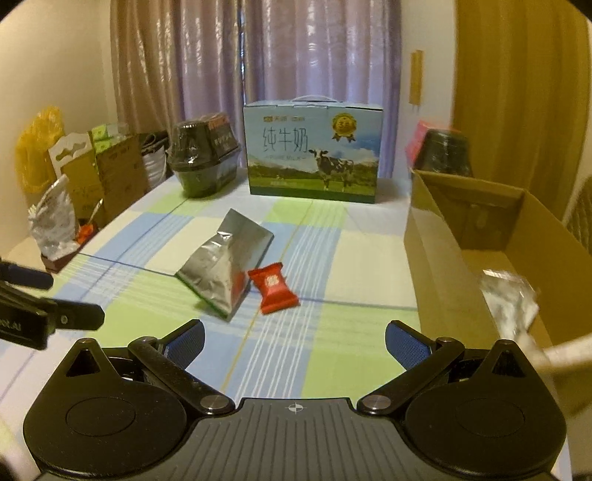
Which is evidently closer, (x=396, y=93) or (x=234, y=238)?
(x=234, y=238)

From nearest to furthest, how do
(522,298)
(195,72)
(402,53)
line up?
(522,298)
(402,53)
(195,72)

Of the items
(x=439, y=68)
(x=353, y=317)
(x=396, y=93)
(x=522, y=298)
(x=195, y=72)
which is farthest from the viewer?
(x=195, y=72)

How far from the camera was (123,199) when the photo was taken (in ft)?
3.84

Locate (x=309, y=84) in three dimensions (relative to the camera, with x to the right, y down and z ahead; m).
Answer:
(0.076, -0.918, 1.284)

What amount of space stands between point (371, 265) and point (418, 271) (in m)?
0.08

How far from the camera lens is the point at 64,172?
0.94 metres

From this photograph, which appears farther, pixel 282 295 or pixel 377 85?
pixel 377 85

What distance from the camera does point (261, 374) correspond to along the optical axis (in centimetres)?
26.6

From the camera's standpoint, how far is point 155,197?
635 millimetres

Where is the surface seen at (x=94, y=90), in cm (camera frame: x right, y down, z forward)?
(-145.3, -119.7, 134.3)

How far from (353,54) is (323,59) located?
16.0cm

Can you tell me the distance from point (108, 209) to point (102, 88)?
1234mm

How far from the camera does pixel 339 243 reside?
0.45 metres

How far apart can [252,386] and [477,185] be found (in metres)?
0.42

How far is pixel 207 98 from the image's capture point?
138.5 centimetres

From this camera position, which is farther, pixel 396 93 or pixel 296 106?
pixel 396 93

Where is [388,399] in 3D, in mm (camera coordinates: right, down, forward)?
(22, 34, 57)

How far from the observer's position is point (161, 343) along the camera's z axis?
87 mm

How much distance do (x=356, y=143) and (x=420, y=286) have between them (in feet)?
1.02

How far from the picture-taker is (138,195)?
4.301 ft

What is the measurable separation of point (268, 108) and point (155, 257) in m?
0.35

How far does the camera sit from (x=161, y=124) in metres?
1.53
